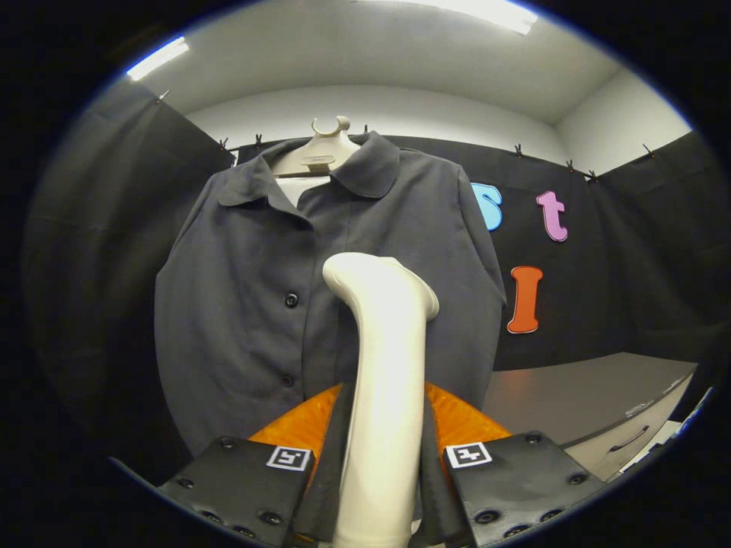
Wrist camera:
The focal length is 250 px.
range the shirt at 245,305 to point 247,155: 1361 millimetres
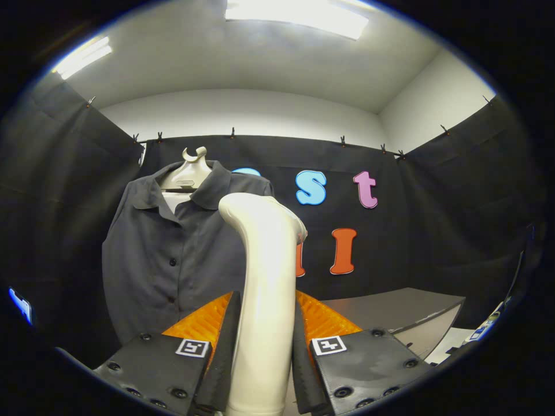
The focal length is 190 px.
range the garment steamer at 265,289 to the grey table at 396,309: 573 millimetres
